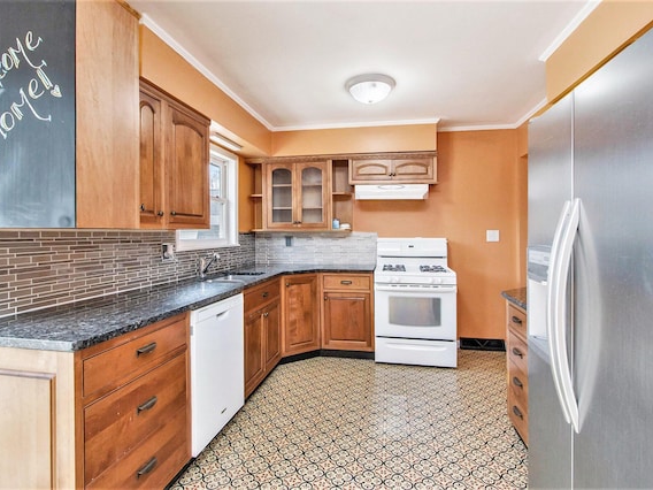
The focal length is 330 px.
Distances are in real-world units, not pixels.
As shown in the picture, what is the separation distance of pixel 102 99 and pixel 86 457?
146 centimetres

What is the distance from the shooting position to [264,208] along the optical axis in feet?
12.2

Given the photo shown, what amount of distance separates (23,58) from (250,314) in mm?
1857

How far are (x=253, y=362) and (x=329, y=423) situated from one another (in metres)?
0.74

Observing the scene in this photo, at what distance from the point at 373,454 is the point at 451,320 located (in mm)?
1567

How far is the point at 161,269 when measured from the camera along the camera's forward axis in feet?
7.95

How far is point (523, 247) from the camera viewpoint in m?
3.49

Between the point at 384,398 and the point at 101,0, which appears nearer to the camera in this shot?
the point at 101,0

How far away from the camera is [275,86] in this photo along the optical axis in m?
2.64

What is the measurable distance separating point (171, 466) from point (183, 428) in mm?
165

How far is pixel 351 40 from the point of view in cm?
199

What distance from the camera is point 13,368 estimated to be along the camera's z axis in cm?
118

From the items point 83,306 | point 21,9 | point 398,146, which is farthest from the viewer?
point 398,146

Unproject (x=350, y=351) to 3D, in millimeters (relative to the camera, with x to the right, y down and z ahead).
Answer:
(241, 1090, 3417)

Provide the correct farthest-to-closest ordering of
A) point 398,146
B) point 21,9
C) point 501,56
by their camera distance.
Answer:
point 398,146 > point 501,56 > point 21,9

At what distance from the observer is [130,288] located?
213cm

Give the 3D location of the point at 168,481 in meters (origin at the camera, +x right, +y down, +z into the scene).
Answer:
(-0.77, 1.14, 1.61)

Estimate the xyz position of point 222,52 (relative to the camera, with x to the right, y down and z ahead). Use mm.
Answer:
(-666, -1232, 2124)

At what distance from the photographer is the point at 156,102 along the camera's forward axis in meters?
1.90

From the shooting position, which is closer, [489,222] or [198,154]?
[198,154]

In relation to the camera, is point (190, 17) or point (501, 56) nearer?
point (190, 17)

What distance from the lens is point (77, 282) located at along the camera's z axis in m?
1.79

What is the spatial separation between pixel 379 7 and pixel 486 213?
8.70 feet
